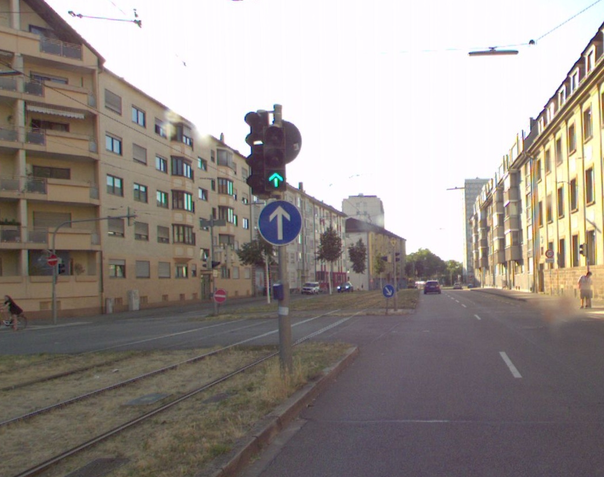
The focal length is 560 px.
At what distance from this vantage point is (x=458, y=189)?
136 feet

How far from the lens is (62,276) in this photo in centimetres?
3621

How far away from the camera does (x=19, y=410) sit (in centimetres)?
756

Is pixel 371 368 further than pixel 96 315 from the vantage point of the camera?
No

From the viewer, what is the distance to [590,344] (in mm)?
11337

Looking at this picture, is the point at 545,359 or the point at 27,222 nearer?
the point at 545,359

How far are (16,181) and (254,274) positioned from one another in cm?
3486

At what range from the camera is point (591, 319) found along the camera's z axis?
17.9 metres

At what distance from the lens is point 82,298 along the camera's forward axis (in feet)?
122

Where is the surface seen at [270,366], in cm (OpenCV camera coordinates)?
(-44, 216, 980)

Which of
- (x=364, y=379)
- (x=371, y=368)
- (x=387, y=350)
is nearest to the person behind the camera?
(x=364, y=379)

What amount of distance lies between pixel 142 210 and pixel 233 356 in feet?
113

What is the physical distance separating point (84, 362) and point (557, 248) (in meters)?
32.1

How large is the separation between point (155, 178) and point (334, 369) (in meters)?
40.3

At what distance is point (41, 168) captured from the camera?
36429mm

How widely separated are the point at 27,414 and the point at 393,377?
4.71 metres

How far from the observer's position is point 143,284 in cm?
4413

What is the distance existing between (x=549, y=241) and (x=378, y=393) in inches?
1396

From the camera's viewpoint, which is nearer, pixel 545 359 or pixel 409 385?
pixel 409 385

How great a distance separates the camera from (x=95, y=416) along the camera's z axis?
22.8ft

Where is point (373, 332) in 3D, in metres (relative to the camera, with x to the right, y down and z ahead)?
(2.07, 2.62, 15.53)

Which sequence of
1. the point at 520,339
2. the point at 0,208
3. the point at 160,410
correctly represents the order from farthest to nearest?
the point at 0,208
the point at 520,339
the point at 160,410

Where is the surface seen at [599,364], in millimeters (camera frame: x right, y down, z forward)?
(5088, 2119, 8697)
